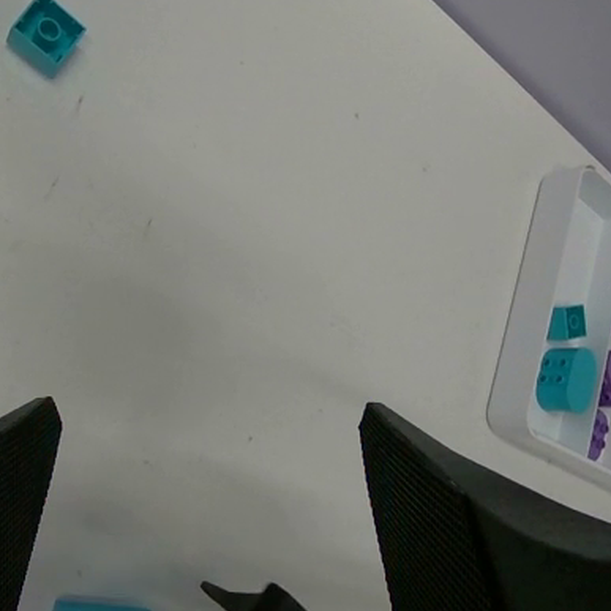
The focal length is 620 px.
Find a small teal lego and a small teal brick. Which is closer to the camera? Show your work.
Small teal lego: at (46, 33), depth: about 36.3 cm
Small teal brick: at (569, 371), depth: about 55.5 cm
Depths: 36.3 < 55.5
Answer: small teal lego
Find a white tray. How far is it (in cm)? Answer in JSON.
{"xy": [600, 253], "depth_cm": 62.8}
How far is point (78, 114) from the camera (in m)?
0.380
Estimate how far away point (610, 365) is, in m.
0.588
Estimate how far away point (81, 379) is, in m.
0.376
